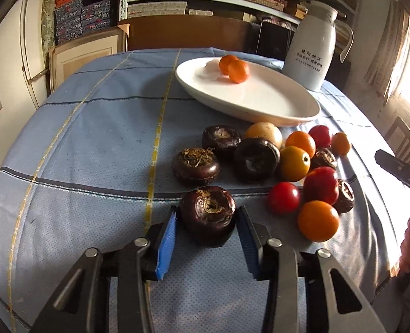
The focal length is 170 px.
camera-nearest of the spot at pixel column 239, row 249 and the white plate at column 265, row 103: The spot at pixel column 239, row 249.
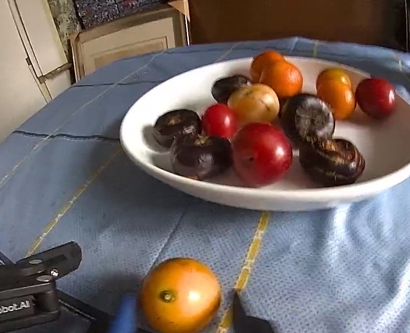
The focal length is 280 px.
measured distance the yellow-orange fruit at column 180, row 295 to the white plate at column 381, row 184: 11.3 centimeters.
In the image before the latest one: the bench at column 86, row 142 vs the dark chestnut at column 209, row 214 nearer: The dark chestnut.
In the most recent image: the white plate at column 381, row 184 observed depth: 12.4 centimeters.
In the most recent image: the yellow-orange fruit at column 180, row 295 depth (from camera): 10.1 centimeters.
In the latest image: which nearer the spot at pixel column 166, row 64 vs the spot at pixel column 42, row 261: The spot at pixel column 42, row 261.
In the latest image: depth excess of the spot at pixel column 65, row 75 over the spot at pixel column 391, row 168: 119.6 centimeters.
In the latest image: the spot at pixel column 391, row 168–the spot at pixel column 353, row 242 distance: 5.8 centimeters.
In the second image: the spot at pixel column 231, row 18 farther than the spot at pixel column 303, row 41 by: 53.4 centimeters.
